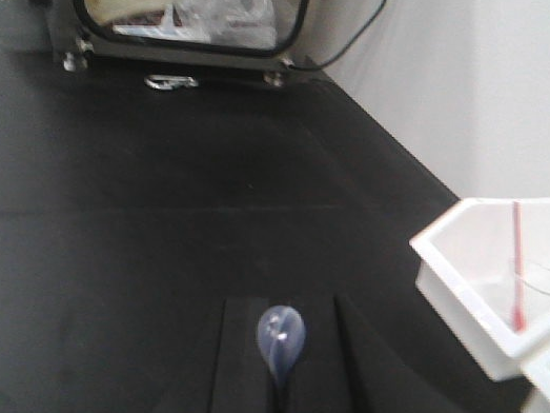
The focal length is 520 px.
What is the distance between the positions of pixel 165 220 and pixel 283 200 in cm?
16.3

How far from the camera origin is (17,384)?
39.1 cm

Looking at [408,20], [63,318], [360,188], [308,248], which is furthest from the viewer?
[408,20]

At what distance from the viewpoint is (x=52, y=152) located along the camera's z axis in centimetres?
64.1

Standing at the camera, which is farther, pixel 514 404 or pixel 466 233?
pixel 466 233

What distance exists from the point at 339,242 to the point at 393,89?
0.42m

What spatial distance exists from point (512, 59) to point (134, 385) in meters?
0.63

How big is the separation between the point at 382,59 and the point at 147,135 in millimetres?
472

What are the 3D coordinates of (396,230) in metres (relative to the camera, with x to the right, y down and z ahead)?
(0.160, 0.031, 0.681)

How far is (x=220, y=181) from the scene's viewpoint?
67.4cm

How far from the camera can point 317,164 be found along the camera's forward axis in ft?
2.54

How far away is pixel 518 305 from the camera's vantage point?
568 millimetres

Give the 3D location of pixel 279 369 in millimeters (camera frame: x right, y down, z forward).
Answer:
(1, 29, 92)

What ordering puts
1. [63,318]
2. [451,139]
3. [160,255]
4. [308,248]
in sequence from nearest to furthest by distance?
[63,318]
[160,255]
[308,248]
[451,139]

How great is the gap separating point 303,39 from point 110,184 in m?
0.52

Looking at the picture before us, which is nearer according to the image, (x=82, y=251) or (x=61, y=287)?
(x=61, y=287)

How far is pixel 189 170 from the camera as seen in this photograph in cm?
67.9

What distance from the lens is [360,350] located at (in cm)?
9.5

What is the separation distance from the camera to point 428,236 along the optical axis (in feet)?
1.84

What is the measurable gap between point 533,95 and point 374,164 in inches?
9.49

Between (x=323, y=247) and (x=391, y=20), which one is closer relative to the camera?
(x=323, y=247)

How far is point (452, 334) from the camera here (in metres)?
0.55

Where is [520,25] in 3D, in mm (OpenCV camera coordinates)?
(332, -245, 702)
